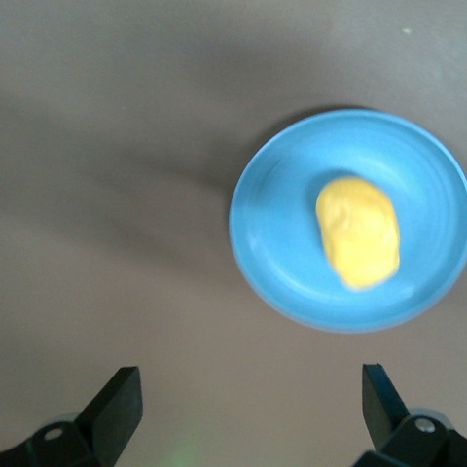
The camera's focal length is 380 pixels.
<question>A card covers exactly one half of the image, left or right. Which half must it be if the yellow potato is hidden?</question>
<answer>Right.</answer>
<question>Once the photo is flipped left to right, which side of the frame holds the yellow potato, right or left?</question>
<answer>Left.</answer>
